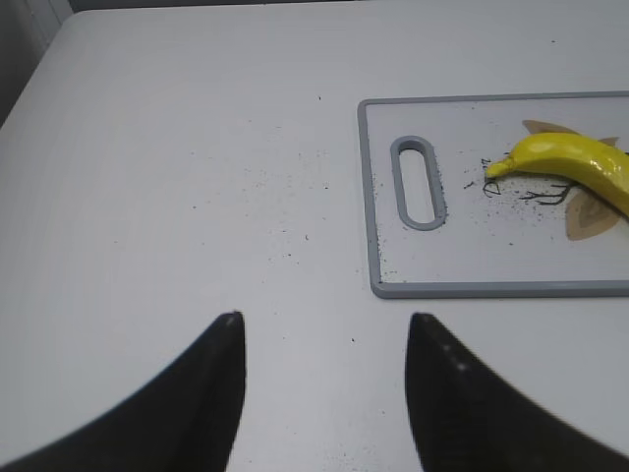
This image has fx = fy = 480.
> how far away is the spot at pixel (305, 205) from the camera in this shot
42.7 centimetres from the camera.
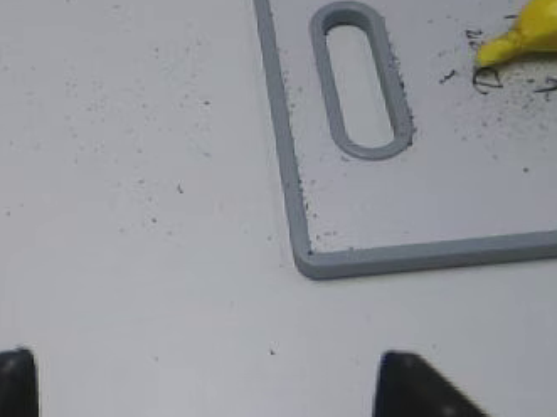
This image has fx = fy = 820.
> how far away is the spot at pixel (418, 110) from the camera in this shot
42.7 centimetres from the camera.
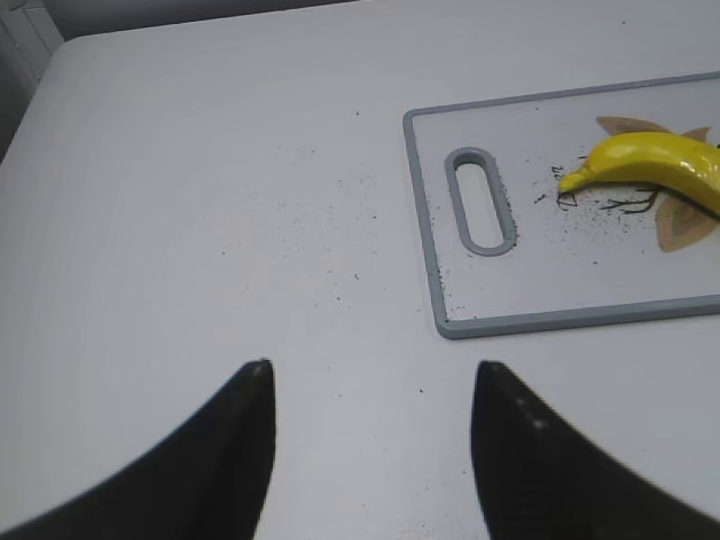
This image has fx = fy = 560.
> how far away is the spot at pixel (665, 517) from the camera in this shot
6.7 centimetres from the camera.
